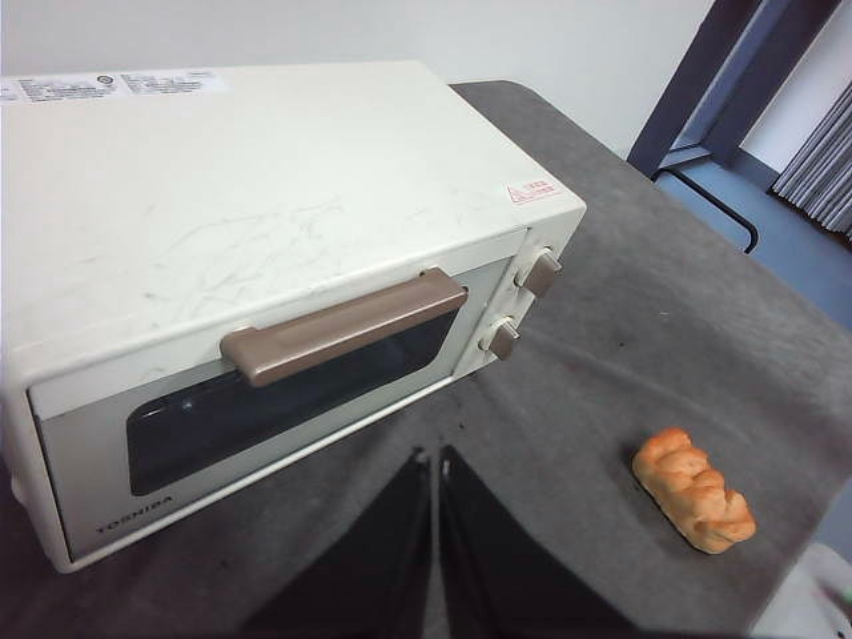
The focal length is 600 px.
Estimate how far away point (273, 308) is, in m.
0.28
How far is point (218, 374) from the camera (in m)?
0.29
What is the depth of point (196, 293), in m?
0.27
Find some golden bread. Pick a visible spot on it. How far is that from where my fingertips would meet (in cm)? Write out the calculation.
Where the fingertips would meet: at (440, 465), depth ≈ 12.3 cm
Golden bread: at (691, 489), depth ≈ 50.3 cm
Ahead = object depth - fingertip depth = 50.3 - 12.3 = 38.0 cm
Right of the fingertips ≈ 21.0 cm
Down from the fingertips ≈ 11.0 cm
Distance = √(ahead² + right² + down²) = √(38.0² + 21.0² + 11.0²) = 44.8 cm
